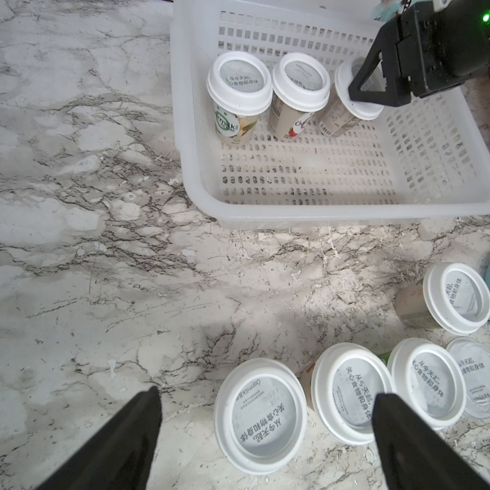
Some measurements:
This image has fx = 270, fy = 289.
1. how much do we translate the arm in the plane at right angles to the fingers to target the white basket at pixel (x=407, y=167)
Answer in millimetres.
199 mm right, 11 mm up
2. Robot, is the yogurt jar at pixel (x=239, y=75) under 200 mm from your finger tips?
Nope
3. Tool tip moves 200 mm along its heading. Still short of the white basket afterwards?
Yep
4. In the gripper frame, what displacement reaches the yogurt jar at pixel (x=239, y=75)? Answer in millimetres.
29 mm left, 112 mm up, 286 mm forward
